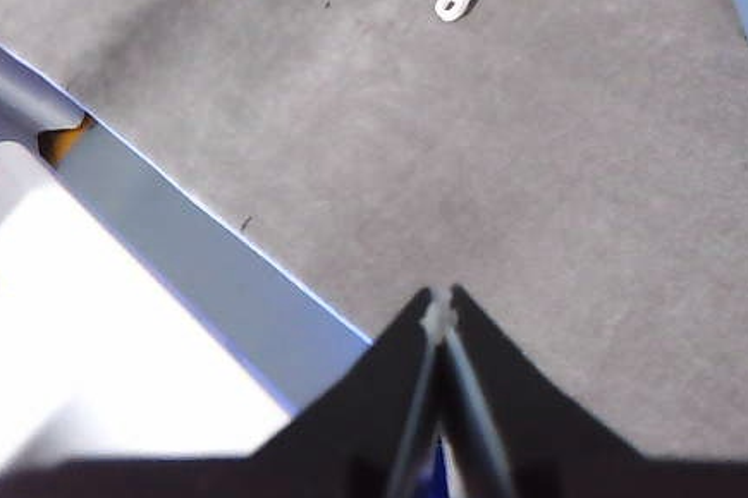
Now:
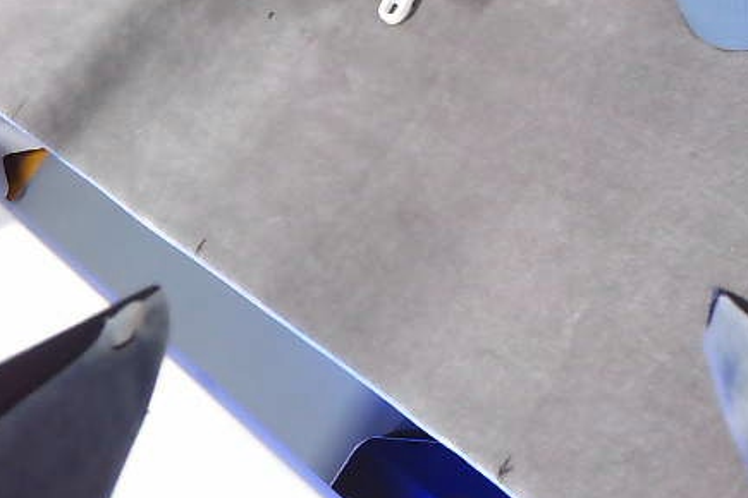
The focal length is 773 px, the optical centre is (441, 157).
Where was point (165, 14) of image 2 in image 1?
out of view
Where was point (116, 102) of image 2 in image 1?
[170, 80]
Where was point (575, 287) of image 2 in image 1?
[617, 289]
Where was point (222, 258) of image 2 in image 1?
[266, 237]
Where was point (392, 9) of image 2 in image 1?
[449, 6]
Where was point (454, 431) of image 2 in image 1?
hidden
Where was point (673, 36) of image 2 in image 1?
[730, 49]
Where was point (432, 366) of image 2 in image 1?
hidden
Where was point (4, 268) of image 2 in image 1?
[50, 234]
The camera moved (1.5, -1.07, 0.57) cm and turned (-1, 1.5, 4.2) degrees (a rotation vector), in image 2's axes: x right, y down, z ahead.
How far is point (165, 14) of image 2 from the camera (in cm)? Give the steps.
In image 1: out of view, so can't triangulate
Depth by eye ≈ 54.9 cm
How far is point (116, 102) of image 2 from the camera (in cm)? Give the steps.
In image 1: (170, 80)
Lens distortion: small
Corrected for the turn = (170, 80) rotated by (1, -1.5, -4.2) degrees = (141, 87)
Parallax in x = 141 - 116 = 25 px
Pixels from centre = 141 - 441 = -300 px
Depth = (focal length · move right - pixels from centre · move ahead) / parallax = (773 · 1.5 - (-300) · 0.57) / 25 = (1159.5 - (-171)) / 25 = 1330.5 / 25 = 53.2 cm
